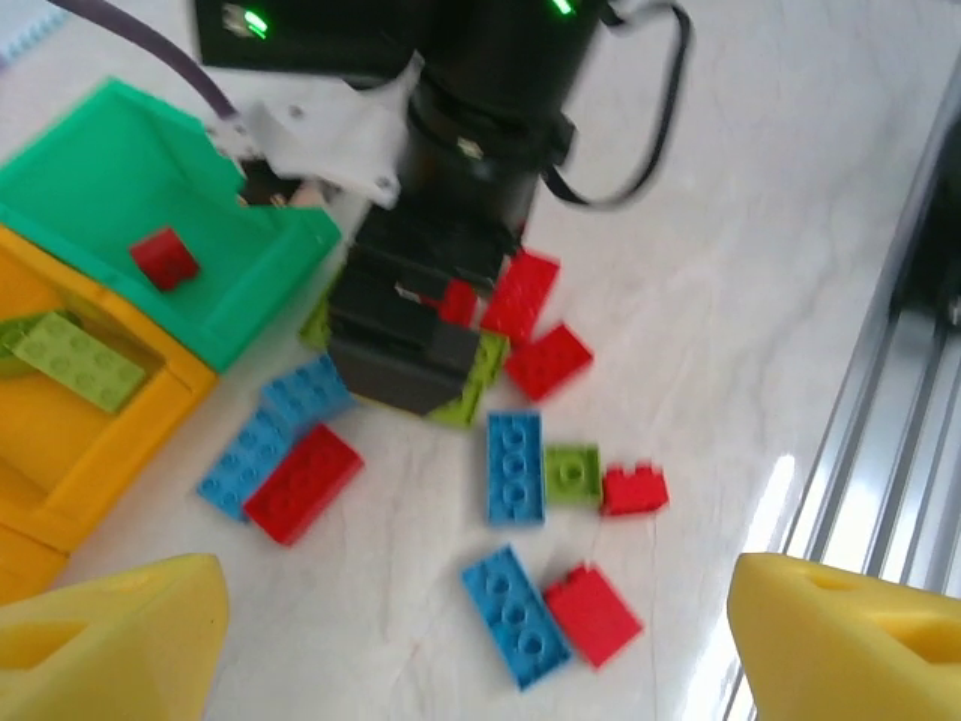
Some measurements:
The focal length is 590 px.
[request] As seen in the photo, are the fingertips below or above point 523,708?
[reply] above
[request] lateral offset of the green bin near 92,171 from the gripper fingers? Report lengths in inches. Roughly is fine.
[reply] left by 10 inches
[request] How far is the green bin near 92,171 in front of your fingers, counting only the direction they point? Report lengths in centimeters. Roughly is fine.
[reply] approximately 35 centimeters
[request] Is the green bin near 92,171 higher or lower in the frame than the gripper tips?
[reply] higher
